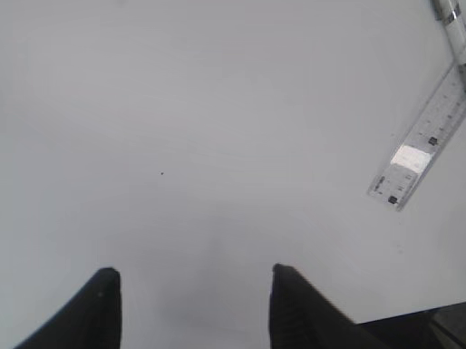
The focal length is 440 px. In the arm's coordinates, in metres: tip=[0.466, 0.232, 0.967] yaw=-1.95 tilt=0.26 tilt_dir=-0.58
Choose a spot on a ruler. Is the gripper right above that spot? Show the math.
Ruler: at (450, 105)
Going straight down, the gripper lands at: (176, 194)
Error right in the picture ≈ 0.197 m
Error up in the picture ≈ 0.065 m
Picture right, in the arm's axes = (cos(yaw), sin(yaw)) = (cos(-1.95), sin(-1.95)) = (-0.370, -0.929)
Picture up, in the arm's axes = (-sin(yaw), cos(yaw)) = (0.929, -0.370)
Move = error right × picture right + error up × picture up = 0.197 × (-0.370, -0.929) + 0.065 × (0.929, -0.370) = (-0.013, -0.207) m
Goal = tip + move = (0.466, 0.232) + (-0.013, -0.207) = (0.453, 0.025) m
Length of the move = √((-0.013)² + (-0.207)²) = 0.207 m
Lined up (within 0.02 m)? 0.207 ≥ 0.02, so no
